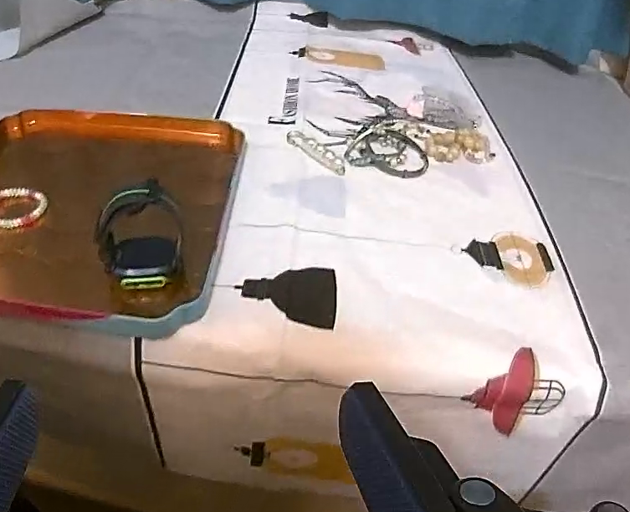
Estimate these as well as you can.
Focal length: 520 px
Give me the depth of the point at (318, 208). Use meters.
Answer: Approx. 0.414 m
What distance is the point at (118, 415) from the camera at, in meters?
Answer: Approx. 0.355 m
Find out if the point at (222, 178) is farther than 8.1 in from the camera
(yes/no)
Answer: Yes
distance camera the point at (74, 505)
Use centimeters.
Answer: Approx. 65.8 cm
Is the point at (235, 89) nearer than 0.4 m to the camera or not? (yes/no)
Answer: No
